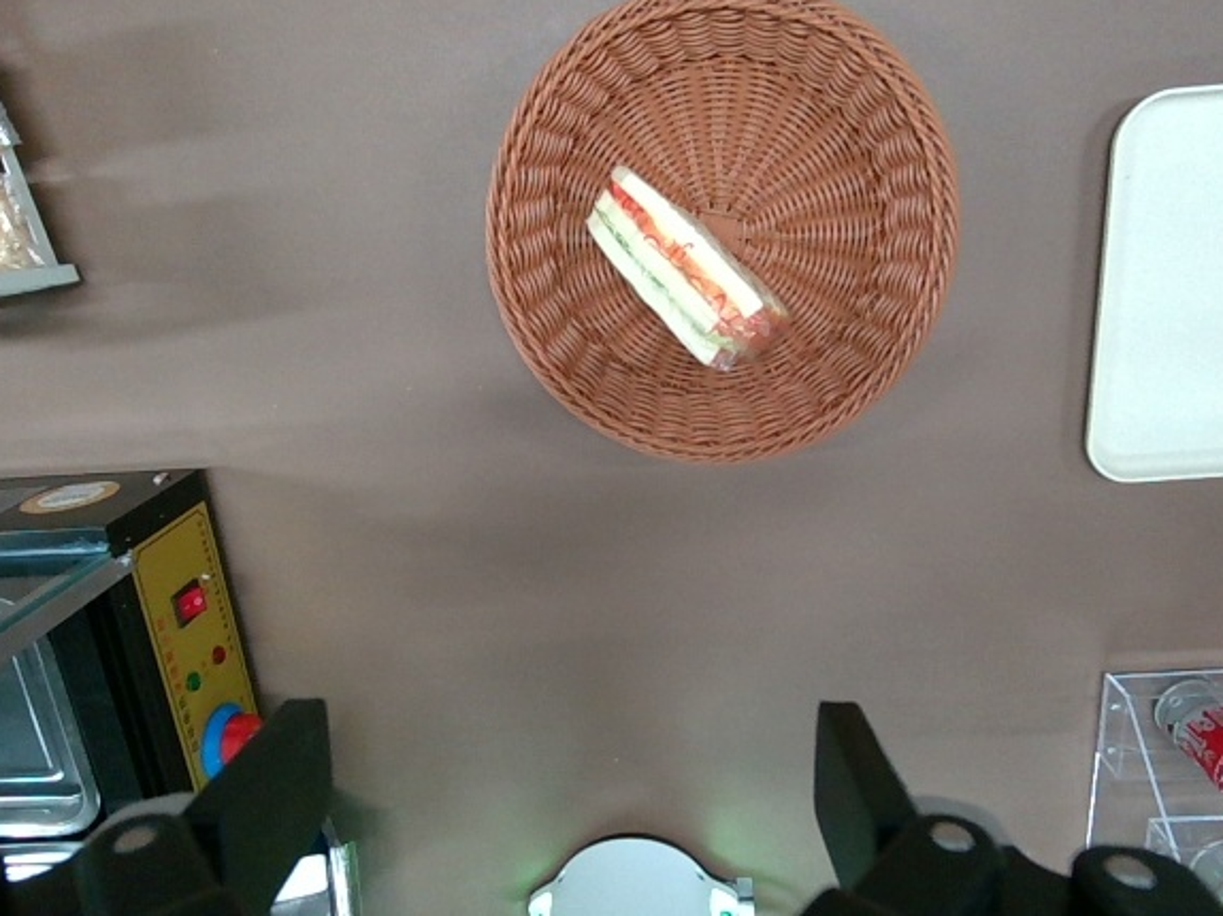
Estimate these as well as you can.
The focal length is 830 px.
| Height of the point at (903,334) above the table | 2in |
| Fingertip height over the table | 18in |
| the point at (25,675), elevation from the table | 6in |
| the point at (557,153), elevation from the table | 1in |
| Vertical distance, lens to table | 23in |
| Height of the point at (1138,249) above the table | 0in |
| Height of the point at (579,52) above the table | 2in |
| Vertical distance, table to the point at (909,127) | 2in |
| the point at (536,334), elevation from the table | 2in |
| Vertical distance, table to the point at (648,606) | 0in |
